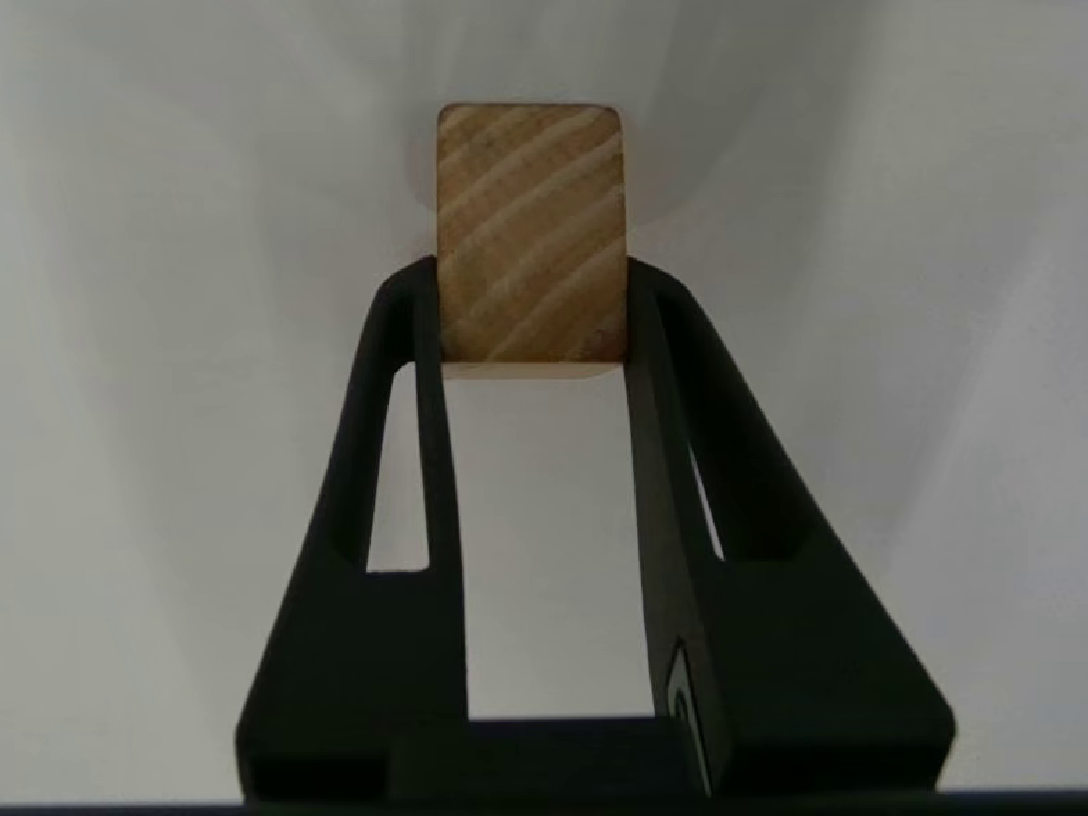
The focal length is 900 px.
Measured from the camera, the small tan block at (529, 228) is 11 cm away.
